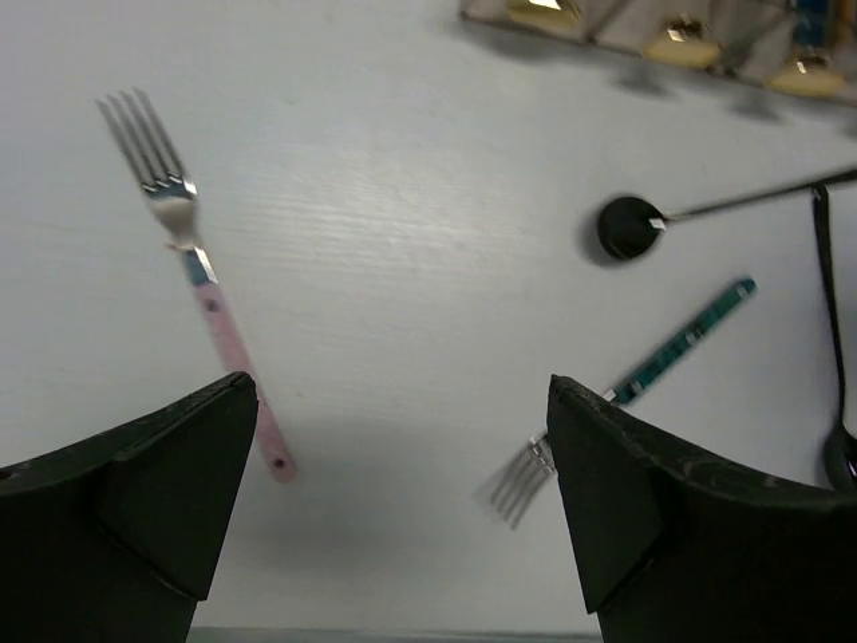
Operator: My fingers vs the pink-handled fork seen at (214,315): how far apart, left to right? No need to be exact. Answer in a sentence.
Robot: Relative to the jaws, the side-to-side position of the pink-handled fork seen at (214,315) is 104 mm to the left.
